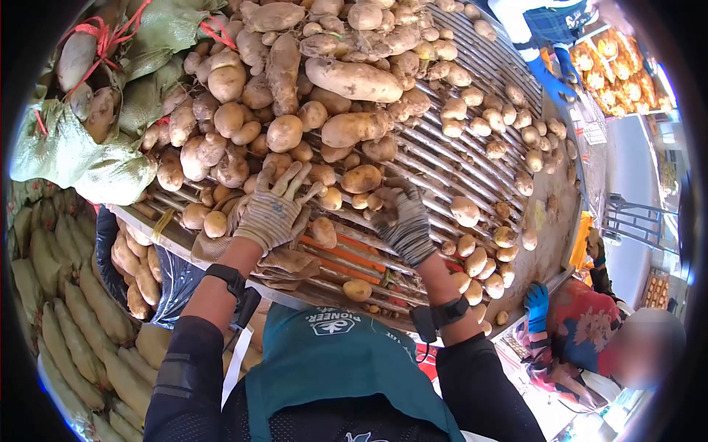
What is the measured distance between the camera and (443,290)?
0.347 metres

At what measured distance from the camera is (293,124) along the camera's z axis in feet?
0.999

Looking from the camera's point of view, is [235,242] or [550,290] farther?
[550,290]

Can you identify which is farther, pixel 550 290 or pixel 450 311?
pixel 550 290

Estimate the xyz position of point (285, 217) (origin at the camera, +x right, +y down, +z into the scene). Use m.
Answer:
(-0.106, -0.016, 0.359)

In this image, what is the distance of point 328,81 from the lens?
0.939ft

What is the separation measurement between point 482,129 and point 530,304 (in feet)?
1.749

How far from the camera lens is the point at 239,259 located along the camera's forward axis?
29.6 cm

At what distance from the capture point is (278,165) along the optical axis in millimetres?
342

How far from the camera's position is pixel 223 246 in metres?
0.346

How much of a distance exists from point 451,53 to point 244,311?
657 mm

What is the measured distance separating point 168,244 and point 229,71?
0.347 m

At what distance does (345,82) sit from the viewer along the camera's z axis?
28.3cm

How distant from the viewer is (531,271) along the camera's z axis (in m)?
0.539

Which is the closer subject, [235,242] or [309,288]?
[235,242]

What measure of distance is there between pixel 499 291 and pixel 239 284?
580mm

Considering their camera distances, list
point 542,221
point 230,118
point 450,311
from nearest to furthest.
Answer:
point 230,118 → point 450,311 → point 542,221

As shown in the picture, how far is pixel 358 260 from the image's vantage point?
0.462 meters

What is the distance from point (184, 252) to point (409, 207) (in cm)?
43.6

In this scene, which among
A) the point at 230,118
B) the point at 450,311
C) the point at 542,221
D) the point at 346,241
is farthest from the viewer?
the point at 542,221

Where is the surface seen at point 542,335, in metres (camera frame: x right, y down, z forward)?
(0.588, 0.335, 0.443)

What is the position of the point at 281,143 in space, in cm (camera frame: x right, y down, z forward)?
(-10.6, -12.8, 31.9)

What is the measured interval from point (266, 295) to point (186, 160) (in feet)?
0.973
